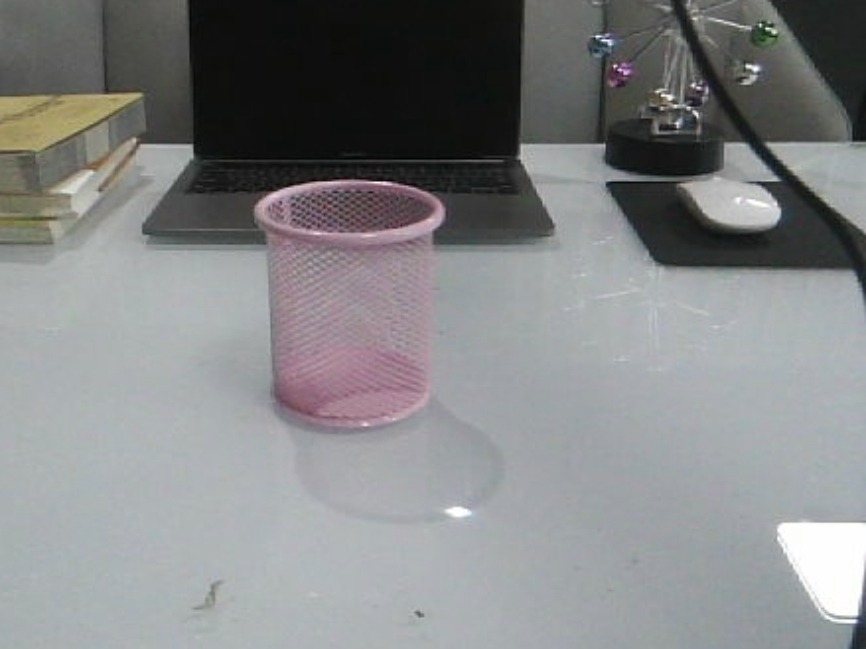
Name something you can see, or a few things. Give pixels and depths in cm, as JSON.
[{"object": "grey laptop black screen", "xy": [371, 50], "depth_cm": 87.4}, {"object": "top yellow book", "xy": [0, 148], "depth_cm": 69.8}, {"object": "white computer mouse", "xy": [726, 206], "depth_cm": 70.5}, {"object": "middle white book", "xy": [70, 196], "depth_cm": 71.3}, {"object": "pink mesh pen holder", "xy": [350, 261], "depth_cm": 42.8}, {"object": "bottom pale book", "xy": [46, 231], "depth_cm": 70.5}]
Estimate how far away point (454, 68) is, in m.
0.87
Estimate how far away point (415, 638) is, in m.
0.34
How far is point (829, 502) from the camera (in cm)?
40.8
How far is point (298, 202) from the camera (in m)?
0.49
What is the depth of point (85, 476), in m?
0.43
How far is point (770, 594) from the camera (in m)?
0.36
